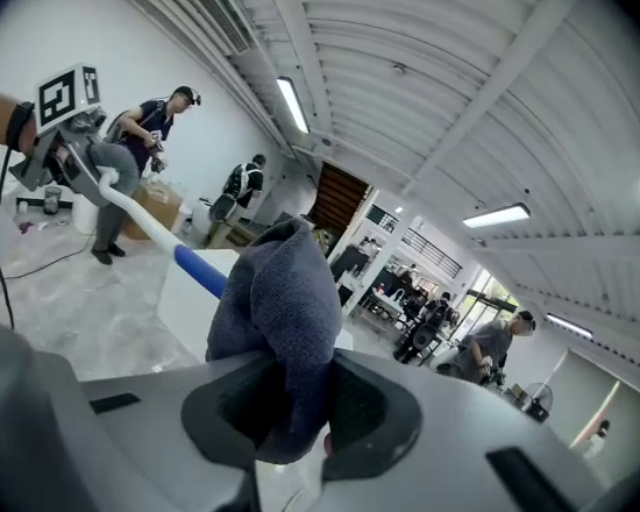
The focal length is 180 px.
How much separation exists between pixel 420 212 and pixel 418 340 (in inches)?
98.82

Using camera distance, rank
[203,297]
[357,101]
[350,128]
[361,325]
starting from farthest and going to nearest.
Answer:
[361,325] > [350,128] > [357,101] > [203,297]

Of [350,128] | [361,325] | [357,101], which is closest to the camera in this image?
[357,101]

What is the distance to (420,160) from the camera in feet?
7.43

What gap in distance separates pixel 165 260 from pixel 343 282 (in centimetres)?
292.1

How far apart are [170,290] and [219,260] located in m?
0.48

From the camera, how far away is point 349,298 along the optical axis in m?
3.26

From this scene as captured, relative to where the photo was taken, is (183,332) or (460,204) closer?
(183,332)

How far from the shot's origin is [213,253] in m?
1.43

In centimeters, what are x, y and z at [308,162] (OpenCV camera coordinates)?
(-26.3, -246.5, 430.3)

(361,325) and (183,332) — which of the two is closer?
(183,332)

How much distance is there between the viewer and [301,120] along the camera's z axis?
2.22 metres

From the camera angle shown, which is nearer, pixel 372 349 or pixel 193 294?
pixel 193 294

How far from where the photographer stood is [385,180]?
3380 millimetres

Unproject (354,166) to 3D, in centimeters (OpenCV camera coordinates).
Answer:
(73.6, -186.1, 345.1)

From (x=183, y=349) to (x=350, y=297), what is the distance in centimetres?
277.1

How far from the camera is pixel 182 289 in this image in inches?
40.52

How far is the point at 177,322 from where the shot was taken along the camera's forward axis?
1065 mm

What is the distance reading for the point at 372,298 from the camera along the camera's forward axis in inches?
149.91

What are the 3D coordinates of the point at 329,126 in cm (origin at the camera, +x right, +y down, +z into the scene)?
(19.7, -218.1, 258.1)

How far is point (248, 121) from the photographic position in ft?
9.04

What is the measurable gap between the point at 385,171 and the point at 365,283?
7.489 feet

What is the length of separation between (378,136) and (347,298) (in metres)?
2.81
